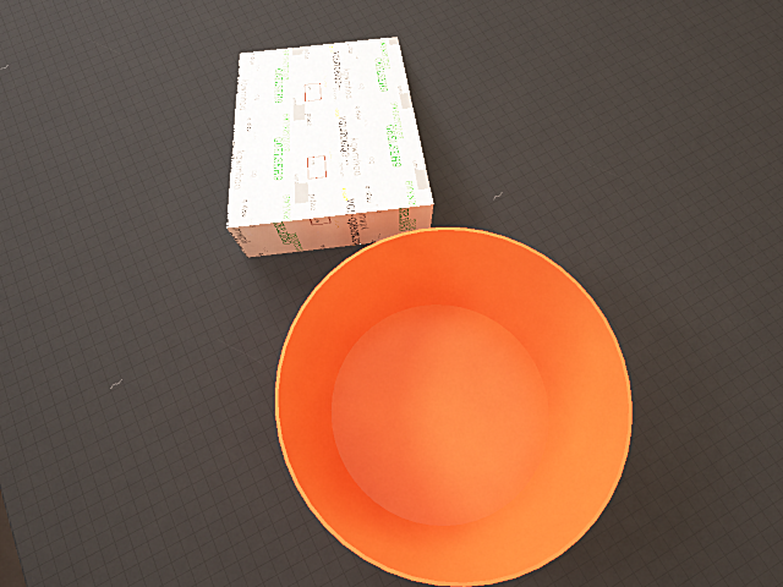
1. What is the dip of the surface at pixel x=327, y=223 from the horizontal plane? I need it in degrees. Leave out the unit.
89
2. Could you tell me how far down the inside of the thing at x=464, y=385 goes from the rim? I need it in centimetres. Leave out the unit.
7.7
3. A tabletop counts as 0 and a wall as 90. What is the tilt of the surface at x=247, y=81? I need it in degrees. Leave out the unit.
14
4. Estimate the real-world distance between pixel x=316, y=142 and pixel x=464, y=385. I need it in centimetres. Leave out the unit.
18.3
